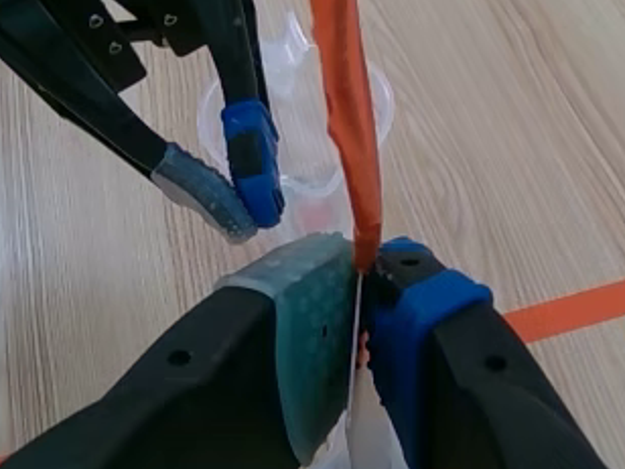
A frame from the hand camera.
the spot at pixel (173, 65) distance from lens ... 56.5 cm
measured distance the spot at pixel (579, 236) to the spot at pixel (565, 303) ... 4.7 cm
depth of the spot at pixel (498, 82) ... 51.9 cm
